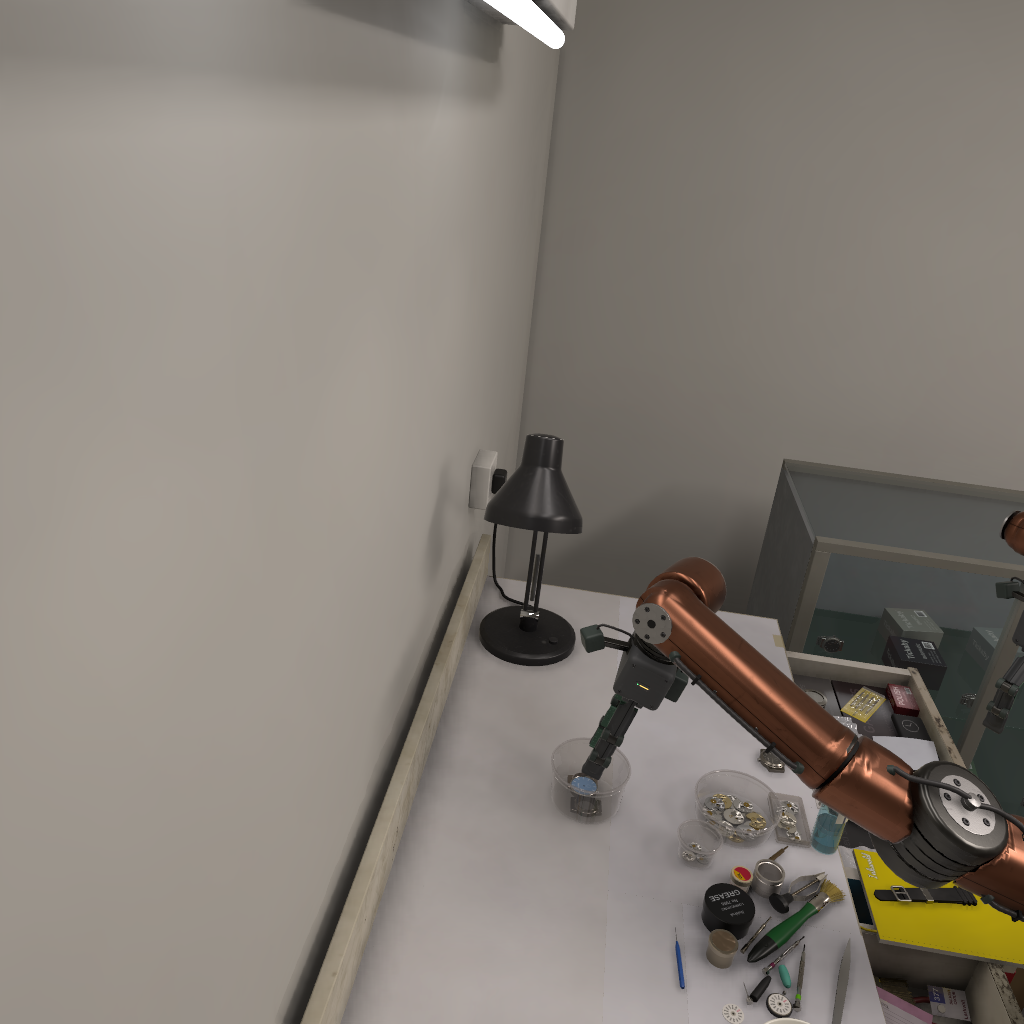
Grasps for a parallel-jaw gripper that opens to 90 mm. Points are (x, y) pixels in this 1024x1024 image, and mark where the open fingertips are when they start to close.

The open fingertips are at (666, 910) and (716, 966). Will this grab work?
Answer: No

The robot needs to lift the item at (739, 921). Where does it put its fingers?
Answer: [[693, 924], [761, 935]]

